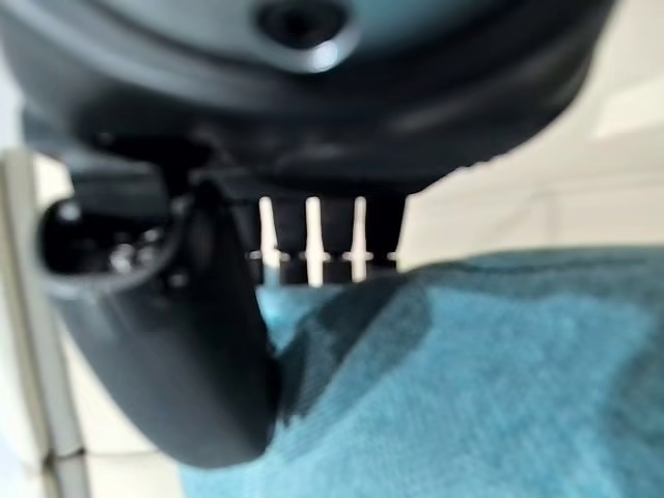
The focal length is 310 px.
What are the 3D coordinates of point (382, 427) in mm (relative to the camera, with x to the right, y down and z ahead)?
(14, 45, 83)

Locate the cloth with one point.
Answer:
[488, 362]

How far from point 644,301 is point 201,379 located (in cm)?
10.6

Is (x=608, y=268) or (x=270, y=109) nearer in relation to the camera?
(x=270, y=109)

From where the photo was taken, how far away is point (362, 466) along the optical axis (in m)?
0.083

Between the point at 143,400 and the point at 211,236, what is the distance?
0.045 m

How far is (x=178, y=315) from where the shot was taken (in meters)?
0.065

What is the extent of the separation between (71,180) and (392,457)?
96 millimetres

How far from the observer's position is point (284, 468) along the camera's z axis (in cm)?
9.1

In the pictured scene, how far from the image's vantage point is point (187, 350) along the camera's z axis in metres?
0.070

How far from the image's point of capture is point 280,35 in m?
0.046

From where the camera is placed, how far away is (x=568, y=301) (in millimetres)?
81

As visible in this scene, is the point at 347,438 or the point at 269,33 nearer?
the point at 269,33

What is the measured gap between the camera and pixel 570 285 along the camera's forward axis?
0.273ft

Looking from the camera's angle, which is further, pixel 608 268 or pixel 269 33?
pixel 608 268

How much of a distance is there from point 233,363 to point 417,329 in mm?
53

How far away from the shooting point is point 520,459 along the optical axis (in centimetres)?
6.8

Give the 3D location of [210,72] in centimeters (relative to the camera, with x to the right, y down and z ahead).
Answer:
(-1.8, -2.8, 4.7)
